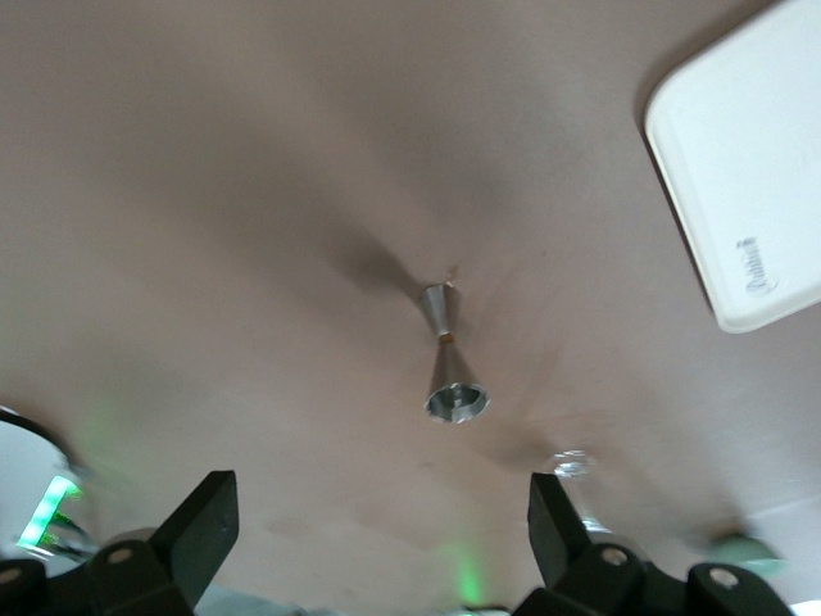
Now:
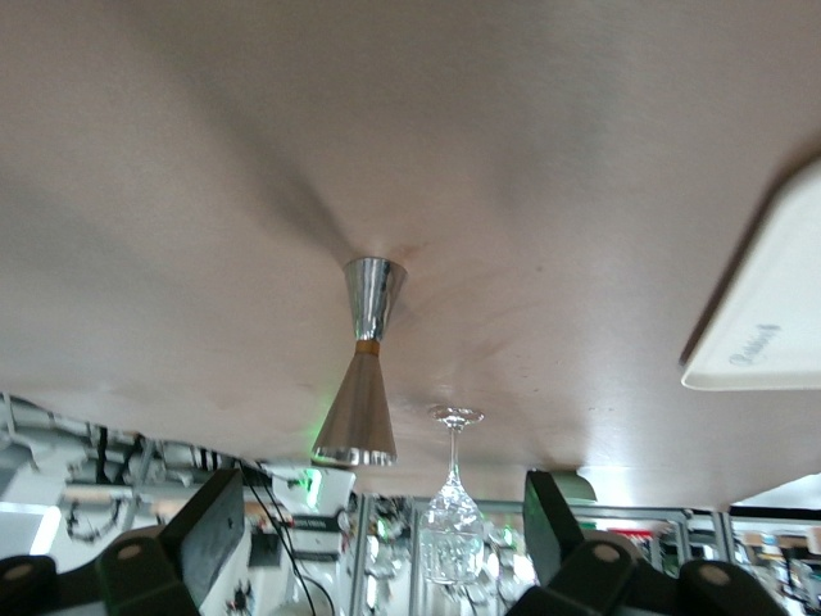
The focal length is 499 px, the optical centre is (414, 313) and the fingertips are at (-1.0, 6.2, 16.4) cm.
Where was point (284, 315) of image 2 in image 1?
[389, 373]
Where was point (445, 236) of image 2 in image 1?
[470, 249]
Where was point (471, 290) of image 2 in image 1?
[508, 293]
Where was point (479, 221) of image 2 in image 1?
[485, 228]
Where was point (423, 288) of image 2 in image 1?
[475, 303]
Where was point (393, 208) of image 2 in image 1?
[430, 238]
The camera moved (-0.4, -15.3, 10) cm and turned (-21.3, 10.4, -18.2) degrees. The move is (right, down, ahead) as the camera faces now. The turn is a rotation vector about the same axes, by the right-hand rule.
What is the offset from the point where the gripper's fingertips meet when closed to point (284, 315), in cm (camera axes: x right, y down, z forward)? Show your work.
In image 1: (389, 373)
Lens distortion: small
Corrected for the turn = (389, 373) rotated by (21.3, -10.4, 18.2) degrees = (307, 159)
Shift in y = 159 - 315 = -156 px
Pixels from centre = 159 - 313 = -154 px
Depth = (focal length * move down - pixels from centre * move ahead) / shift = (499 * (-15.3) - (-154) * 10) / (-156) = (-7634.7 - (-1540)) / (-156) = -6094.7 / (-156) = 39.1 cm
Right of the camera = (x - centre x) * depth / focal length = (284 - 414) * 39.1 / 499 = -10.2 cm
Down from the camera = (y - centre y) * depth / focal length = (315 - 313) * 39.1 / 499 = 0.2 cm
Offset = (right, down, depth) - fingertips = (-10.2, 0.2, 39.1) - (-1.0, 6.2, 16.4) = (-9.2, -6.0, 22.7) cm
Would closing now pinch that exact spot? no
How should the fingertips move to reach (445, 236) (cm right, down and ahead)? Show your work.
In image 1: (470, 249)
Lens distortion: small
Corrected for the turn = (470, 249) rotated by (21.3, -10.4, 18.2) degrees = (432, 55)
Shift in y = 55 - 236 = -181 px
Pixels from centre = 55 - 313 = -258 px
Depth = (focal length * move down - pixels from centre * move ahead) / shift = (499 * (-15.3) - (-258) * 10) / (-181) = (-7634.7 - (-2580)) / (-181) = -5054.7 / (-181) = 27.9 cm
Right of the camera = (x - centre x) * depth / focal length = (445 - 414) * 27.9 / 499 = 1.7 cm
Down from the camera = (y - centre y) * depth / focal length = (236 - 313) * 27.9 / 499 = -4.3 cm
Offset = (right, down, depth) - fingertips = (1.7, -4.3, 27.9) - (-1.0, 6.2, 16.4) = (2.7, -10.5, 11.5) cm
Would closing now pinch that exact spot? no
